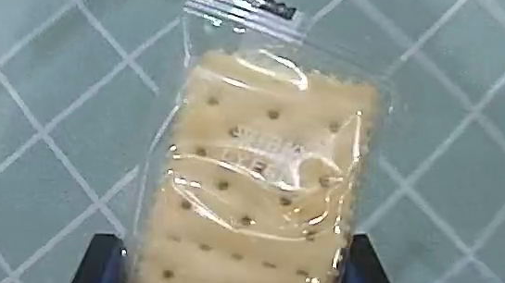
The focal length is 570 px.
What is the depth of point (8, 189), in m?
0.21
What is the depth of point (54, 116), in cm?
21.9
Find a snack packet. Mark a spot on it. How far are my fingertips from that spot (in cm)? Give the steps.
Where the fingertips would meet: at (223, 247), depth ≈ 13.1 cm
Snack packet: at (250, 186), depth ≈ 11.1 cm
Ahead = object depth − fingertip depth = 11.1 − 13.1 = -2.0 cm
Right of the fingertips ≈ 0.5 cm
Down from the fingertips ≈ -1.8 cm
Straight-line distance = √(ahead² + right² + down²) = √((-2.0)² + 0.5² + (-1.8)²) = 2.7 cm
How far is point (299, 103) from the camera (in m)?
0.12
